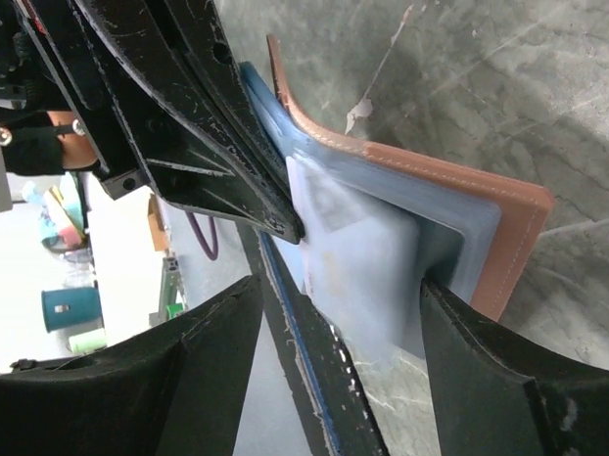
how far forward along the tool axis is the pale card at [363, 245] relative to the finger tips
Give it in cm. Round it.
Approx. 1 cm.
